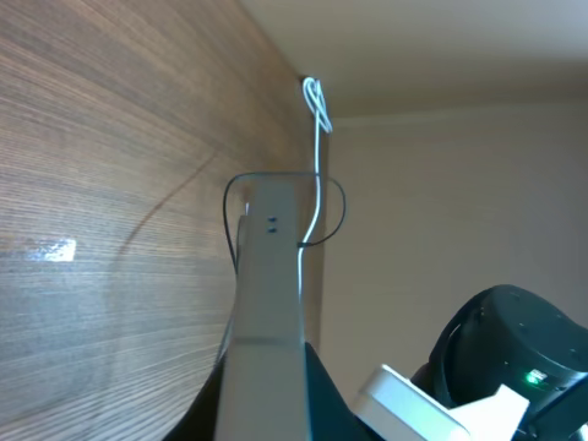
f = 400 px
the surface at (283, 143) distance from lens - 75.7 centimetres
the surface at (14, 268) camera range - 28.0 centimetres
sensor-to-surface at (208, 254) distance - 52.4 centimetres
3D distance between the surface at (283, 143) and the surface at (14, 268) - 54.2 centimetres
range to the surface at (403, 90) - 88.3 centimetres
depth at the surface at (388, 355) - 95.0 centimetres
the surface at (327, 145) depth beyond the surface at (550, 222) - 14.4 centimetres
